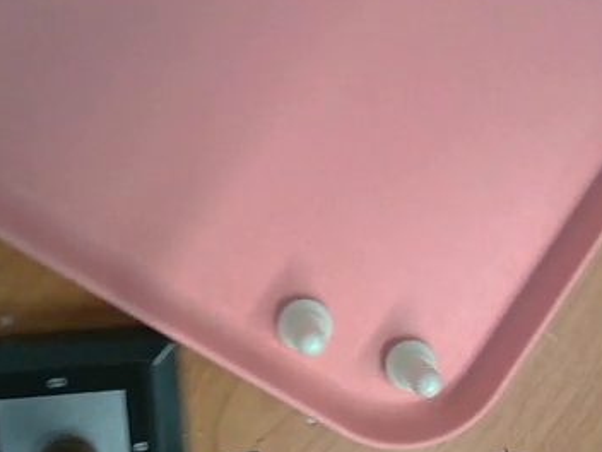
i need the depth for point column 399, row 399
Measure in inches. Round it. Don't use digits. Eight inches.
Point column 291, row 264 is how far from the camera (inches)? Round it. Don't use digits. Eight inches.
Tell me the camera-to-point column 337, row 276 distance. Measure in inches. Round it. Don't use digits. Eight inches.
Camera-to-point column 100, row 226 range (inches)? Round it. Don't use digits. Eight inches.
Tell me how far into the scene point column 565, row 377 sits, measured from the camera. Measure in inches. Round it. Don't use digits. Eight inches.
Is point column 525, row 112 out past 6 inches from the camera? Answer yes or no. Yes.
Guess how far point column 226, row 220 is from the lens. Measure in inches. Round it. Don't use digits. Eight inches.
